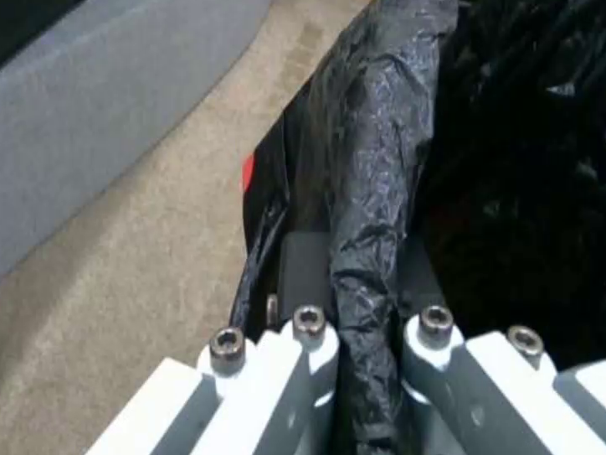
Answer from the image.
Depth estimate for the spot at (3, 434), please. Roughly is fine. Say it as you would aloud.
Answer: Thirty-eight centimetres
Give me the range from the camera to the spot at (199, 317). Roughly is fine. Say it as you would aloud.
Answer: Forty-nine centimetres
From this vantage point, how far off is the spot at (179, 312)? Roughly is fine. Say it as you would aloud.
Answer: Forty-eight centimetres
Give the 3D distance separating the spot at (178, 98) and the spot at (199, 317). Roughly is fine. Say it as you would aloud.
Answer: Twenty-seven centimetres
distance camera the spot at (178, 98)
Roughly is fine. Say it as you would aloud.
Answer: Sixty-two centimetres
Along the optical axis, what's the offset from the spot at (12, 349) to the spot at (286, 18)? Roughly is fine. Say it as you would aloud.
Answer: Forty-nine centimetres
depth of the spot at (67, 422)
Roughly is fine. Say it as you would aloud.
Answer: Thirty-nine centimetres
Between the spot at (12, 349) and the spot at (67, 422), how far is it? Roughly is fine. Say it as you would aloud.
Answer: Nine centimetres
